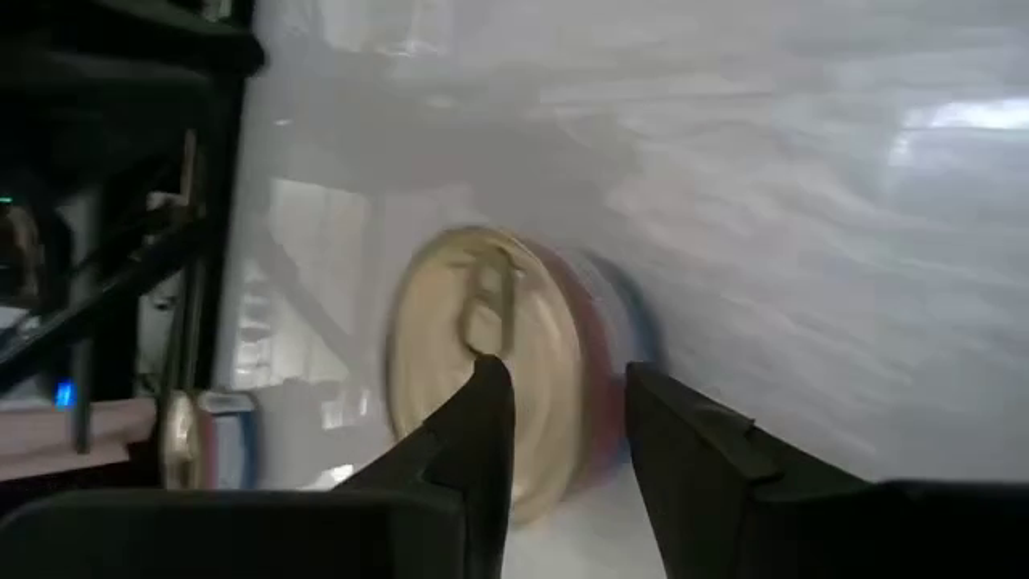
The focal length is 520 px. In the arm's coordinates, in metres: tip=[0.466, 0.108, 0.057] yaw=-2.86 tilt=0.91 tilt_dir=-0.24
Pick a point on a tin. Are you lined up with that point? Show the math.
Tin: pixel (542, 385)
Going straight down, the gripper lands at: (704, 361)
Offset right in the image ~ -0.020 m
Offset up in the image ~ -0.005 m
Image right, in the arm's axes = (cos(yaw), sin(yaw)) = (cos(-2.86), sin(-2.86)) = (-0.961, -0.278)
Image up, in the arm's axes = (-sin(yaw), cos(yaw)) = (0.278, -0.961)
Move = offset right * image right + offset up * image up = -0.020 * (-0.961, -0.278) + (-0.005) * (0.278, -0.961) = (0.018, 0.010) m
Target = tip + move = (0.466, 0.108) + (0.018, 0.010) = (0.484, 0.118) m
Length of the move = sqrt(0.018**2 + 0.010**2) = 0.021 m
Lined up (within 0.02 m)? 0.021 >= 0.02, so no
